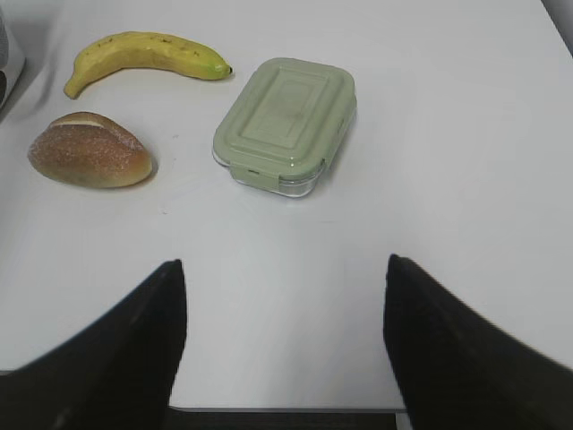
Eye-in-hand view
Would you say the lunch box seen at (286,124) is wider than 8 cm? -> yep
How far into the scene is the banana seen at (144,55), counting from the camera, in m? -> It's about 0.516 m away.
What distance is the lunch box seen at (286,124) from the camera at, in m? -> The depth is 0.385 m.
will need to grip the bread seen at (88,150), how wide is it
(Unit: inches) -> Something like 2.8 in.
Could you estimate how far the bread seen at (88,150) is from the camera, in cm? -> Estimated at 39.1 cm.
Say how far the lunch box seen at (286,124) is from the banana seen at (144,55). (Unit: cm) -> approx 23.5 cm
